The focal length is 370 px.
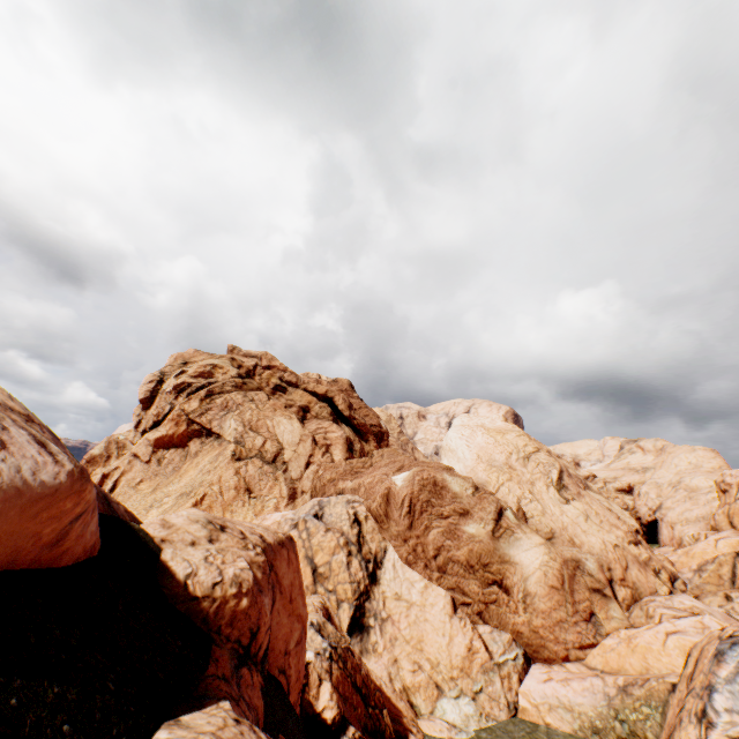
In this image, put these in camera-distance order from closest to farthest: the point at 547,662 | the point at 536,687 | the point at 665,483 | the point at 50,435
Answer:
the point at 50,435 < the point at 536,687 < the point at 547,662 < the point at 665,483

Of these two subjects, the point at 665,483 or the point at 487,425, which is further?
the point at 665,483

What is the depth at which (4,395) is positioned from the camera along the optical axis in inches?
221

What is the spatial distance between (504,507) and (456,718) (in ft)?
43.2

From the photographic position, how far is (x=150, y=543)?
264 inches

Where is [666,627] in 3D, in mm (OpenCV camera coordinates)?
(17439, 15136, 21672)

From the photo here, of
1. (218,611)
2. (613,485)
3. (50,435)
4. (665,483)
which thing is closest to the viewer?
(50,435)

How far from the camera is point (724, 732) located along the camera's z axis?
36.4 ft

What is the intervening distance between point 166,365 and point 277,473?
63.5 feet

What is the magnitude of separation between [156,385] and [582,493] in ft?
147

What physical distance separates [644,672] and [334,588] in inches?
719

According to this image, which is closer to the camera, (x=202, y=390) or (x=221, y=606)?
(x=221, y=606)

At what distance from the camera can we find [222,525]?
849cm

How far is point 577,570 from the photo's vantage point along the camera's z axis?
26.5 meters

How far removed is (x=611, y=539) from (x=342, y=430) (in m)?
28.5

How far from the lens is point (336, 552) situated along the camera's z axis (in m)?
26.0

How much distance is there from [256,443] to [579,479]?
32514 mm

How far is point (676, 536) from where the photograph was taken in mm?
50656

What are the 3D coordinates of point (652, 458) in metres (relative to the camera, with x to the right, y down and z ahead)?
(59.17, 18.68, 77.12)

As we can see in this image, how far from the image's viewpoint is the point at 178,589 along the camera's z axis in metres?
6.03

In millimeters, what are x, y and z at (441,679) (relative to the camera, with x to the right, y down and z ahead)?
(4132, 17751, 21156)

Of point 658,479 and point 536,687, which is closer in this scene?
point 536,687

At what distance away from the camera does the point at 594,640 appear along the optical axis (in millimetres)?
23828
